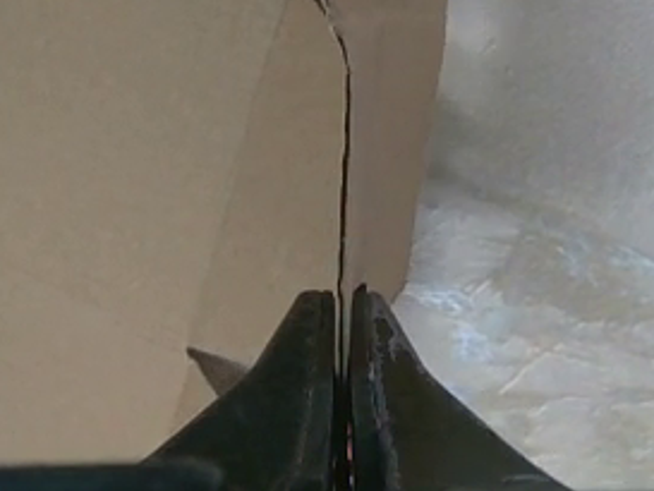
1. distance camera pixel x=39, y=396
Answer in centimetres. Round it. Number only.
26
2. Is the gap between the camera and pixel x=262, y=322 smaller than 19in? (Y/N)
Y.
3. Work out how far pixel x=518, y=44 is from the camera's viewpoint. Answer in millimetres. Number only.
207
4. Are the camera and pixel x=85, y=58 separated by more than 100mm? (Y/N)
Y.
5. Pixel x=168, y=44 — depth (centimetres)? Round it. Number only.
22
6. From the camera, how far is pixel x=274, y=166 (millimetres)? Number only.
221
